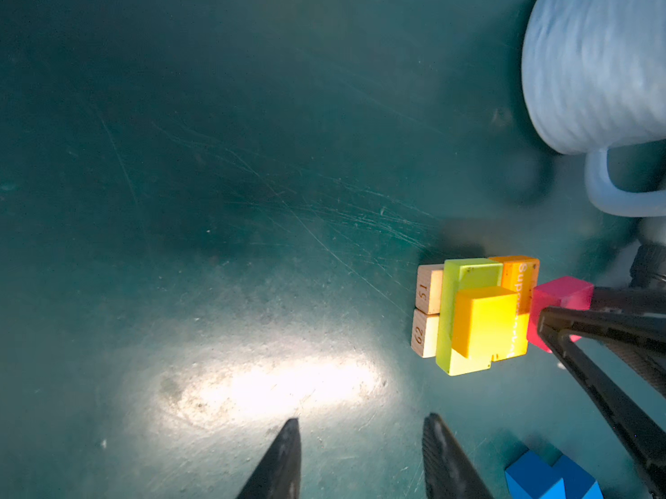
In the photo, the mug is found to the right of the gripper.
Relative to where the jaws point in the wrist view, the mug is 10.5 centimeters up.
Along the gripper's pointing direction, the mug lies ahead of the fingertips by 8.4 centimeters.
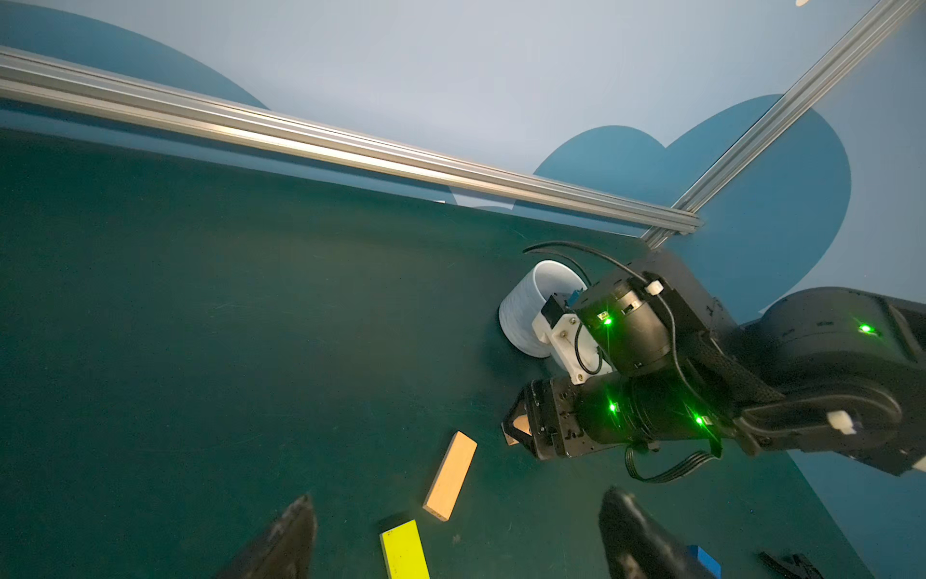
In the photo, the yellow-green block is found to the left of the gripper.
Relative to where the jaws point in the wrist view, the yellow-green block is 19.0 centimeters down.
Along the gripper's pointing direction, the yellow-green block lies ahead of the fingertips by 9.8 centimeters.
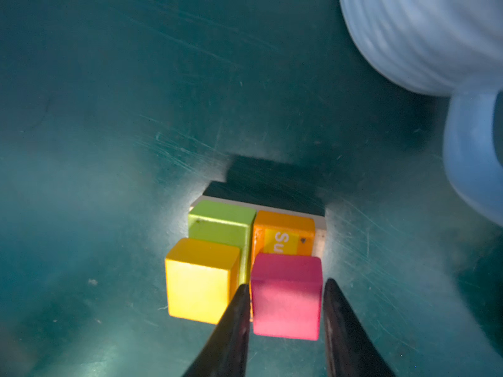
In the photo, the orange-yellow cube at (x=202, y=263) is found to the left of the gripper.
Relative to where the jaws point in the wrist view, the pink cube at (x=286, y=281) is 1.2 centimeters up.
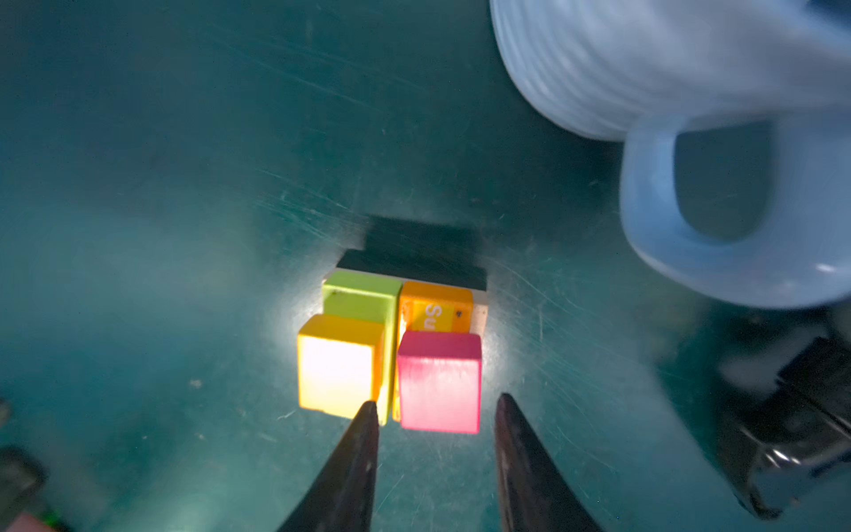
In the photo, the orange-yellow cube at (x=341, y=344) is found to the left of the gripper.
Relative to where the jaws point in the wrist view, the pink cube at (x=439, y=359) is 0.8 centimeters up.
